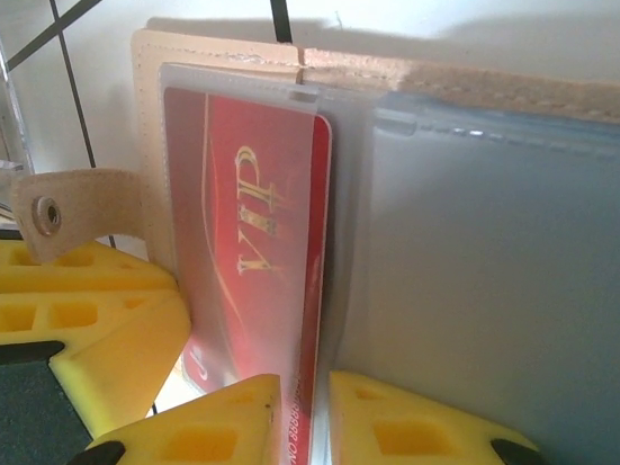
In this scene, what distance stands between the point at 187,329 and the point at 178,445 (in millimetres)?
56

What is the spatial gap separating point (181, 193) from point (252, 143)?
1.27 inches

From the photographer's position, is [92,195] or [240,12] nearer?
[240,12]

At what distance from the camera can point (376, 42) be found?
0.07 meters

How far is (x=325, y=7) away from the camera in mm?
78

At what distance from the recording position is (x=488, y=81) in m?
0.06

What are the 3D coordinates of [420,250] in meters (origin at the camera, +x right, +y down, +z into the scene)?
(0.018, 0.003, 0.072)

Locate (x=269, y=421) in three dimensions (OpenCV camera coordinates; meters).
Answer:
(-0.006, 0.030, 0.070)

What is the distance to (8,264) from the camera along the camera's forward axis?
0.11 metres

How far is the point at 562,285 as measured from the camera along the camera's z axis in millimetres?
60

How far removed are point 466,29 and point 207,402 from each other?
0.07 meters

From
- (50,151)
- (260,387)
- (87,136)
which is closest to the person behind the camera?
(260,387)

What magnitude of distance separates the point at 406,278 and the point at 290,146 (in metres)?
0.03

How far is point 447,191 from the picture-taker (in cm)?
6.8

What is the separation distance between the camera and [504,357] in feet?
0.22

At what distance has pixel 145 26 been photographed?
114 mm

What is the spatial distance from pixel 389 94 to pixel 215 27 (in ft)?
0.15

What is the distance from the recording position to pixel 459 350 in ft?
0.23

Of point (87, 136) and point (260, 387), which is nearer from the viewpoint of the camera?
point (260, 387)

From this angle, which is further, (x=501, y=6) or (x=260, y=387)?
(x=260, y=387)

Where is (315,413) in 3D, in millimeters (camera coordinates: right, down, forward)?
(1, 40, 97)

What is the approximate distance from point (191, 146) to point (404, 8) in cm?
5.8

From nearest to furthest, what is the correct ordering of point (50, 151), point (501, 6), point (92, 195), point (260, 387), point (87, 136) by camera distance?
point (501, 6)
point (260, 387)
point (92, 195)
point (87, 136)
point (50, 151)
